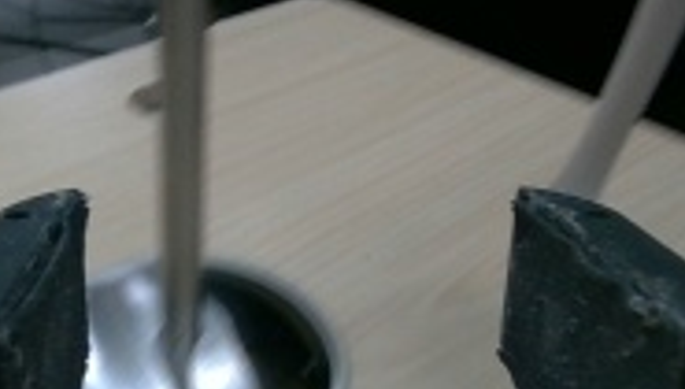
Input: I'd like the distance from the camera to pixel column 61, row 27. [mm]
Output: I'd say 2036 mm.
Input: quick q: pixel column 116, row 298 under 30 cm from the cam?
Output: No.
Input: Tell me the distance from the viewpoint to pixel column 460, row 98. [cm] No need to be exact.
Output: About 63 cm from the camera.
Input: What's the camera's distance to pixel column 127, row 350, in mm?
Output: It's 359 mm away.
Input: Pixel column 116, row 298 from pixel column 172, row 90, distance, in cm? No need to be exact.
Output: I'd say 16 cm.
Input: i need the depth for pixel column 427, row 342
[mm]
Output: That's 402 mm.
